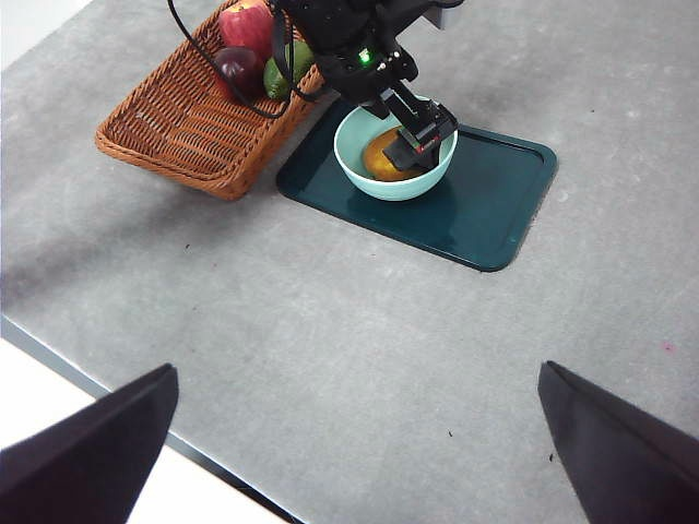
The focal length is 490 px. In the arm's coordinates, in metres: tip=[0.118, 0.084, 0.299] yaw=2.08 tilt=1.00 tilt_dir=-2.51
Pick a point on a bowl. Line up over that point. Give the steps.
Bowl: pixel (355, 164)
Where the gripper would land: below the image
Error right in the image: about -0.046 m
Error up in the image: about 0.316 m
Image right, in the arm's axes = (cos(yaw), sin(yaw)) = (cos(2.08), sin(2.08)) = (-0.487, 0.873)
Image up, in the arm's axes = (-sin(yaw), cos(yaw)) = (-0.873, -0.487)
Move = error right * image right + error up * image up = -0.046 * (-0.487, 0.873) + 0.316 * (-0.873, -0.487) = (-0.253, -0.194) m
New position = tip + move = (0.118, 0.084) + (-0.253, -0.194) = (-0.135, -0.110) m
Distance to move = sqrt((-0.253)^2 + (-0.194)^2) = 0.319 m
Lined up before the move (within 0.02 m)? 0.319 >= 0.02, so no
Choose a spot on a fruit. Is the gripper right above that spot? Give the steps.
Fruit: pixel (381, 162)
Where the gripper would land: below the image
Error right in the image: about -0.019 m
Error up in the image: about 0.308 m
Image right, in the arm's axes = (cos(yaw), sin(yaw)) = (cos(2.08), sin(2.08)) = (-0.487, 0.873)
Image up, in the arm's axes = (-sin(yaw), cos(yaw)) = (-0.873, -0.487)
Move = error right * image right + error up * image up = -0.019 * (-0.487, 0.873) + 0.308 * (-0.873, -0.487) = (-0.260, -0.167) m
New position = tip + move = (0.118, 0.084) + (-0.260, -0.167) = (-0.142, -0.083) m
Distance to move = sqrt((-0.260)^2 + (-0.167)^2) = 0.309 m
Lined up (within 0.02 m)? 0.309 >= 0.02, so no
